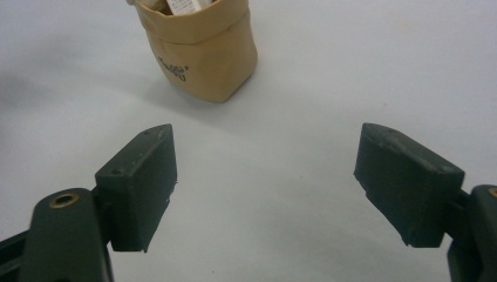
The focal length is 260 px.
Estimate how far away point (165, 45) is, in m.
0.167
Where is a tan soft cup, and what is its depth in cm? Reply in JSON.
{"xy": [202, 45], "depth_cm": 16.0}
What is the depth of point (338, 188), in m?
0.154
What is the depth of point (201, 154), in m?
0.183
